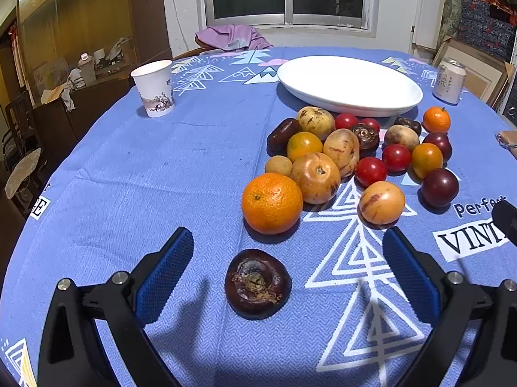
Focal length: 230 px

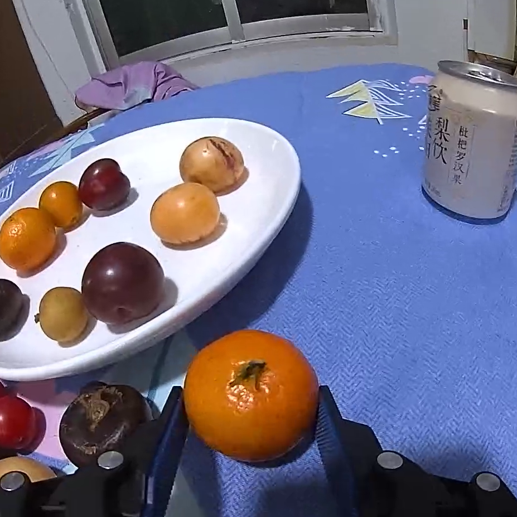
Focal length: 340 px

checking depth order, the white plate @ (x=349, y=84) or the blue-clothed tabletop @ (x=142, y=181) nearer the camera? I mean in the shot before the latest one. the blue-clothed tabletop
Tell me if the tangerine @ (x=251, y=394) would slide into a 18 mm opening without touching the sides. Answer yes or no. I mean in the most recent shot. no
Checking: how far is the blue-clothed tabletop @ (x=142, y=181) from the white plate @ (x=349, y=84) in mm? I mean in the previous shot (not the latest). 381 mm
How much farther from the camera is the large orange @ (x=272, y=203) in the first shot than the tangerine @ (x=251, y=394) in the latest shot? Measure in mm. 58 mm
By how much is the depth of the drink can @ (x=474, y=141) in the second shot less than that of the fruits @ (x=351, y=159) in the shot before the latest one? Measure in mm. 77 mm
